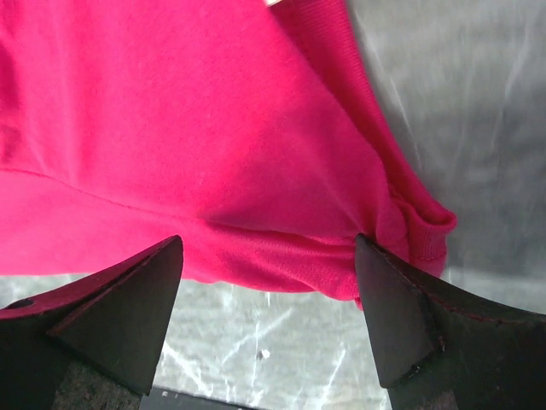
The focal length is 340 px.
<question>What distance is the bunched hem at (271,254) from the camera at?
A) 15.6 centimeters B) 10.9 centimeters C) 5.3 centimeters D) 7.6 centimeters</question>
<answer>A</answer>
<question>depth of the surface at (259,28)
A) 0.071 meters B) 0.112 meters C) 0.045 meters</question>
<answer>B</answer>
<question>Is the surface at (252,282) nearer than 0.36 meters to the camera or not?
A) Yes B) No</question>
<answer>A</answer>
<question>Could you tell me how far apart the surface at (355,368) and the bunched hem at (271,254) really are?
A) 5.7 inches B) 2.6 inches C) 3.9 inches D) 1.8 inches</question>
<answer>C</answer>
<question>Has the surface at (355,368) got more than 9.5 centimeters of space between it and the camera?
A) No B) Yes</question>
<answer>B</answer>
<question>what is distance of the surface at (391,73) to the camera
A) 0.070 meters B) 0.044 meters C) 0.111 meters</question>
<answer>C</answer>
